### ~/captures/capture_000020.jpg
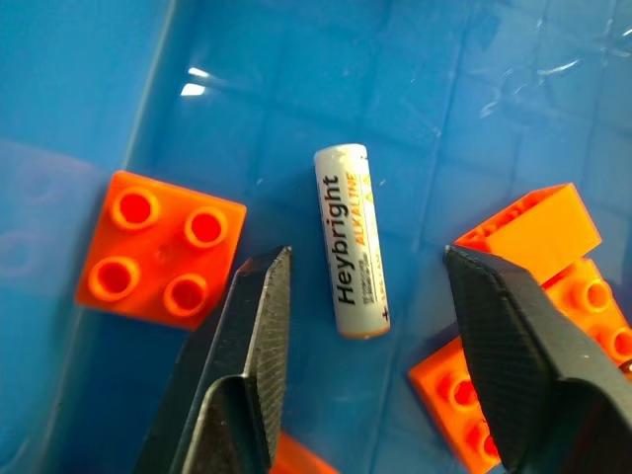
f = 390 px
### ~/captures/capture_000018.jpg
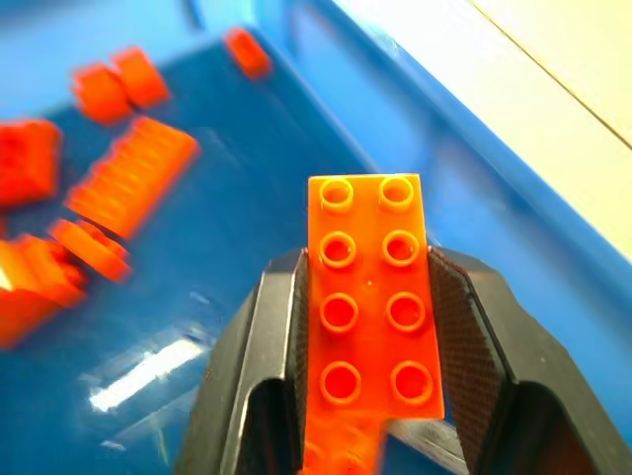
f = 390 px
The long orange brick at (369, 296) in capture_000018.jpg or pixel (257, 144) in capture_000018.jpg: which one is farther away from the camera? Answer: pixel (257, 144) in capture_000018.jpg
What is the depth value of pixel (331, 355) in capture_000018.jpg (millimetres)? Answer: approximately 90 millimetres
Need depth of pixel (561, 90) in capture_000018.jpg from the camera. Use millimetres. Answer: approximately 224 millimetres
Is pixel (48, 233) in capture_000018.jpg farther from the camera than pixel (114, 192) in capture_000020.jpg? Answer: yes
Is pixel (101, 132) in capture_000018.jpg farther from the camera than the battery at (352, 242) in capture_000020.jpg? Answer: yes
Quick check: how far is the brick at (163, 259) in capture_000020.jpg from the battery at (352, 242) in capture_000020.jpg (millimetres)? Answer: approximately 46 millimetres
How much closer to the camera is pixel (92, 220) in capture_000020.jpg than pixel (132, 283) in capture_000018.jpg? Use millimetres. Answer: 82 millimetres
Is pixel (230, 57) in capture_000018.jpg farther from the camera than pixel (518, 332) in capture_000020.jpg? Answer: yes
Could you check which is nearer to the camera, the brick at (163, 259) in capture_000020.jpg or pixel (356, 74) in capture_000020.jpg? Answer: the brick at (163, 259) in capture_000020.jpg
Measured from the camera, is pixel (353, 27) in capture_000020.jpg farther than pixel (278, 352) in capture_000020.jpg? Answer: yes
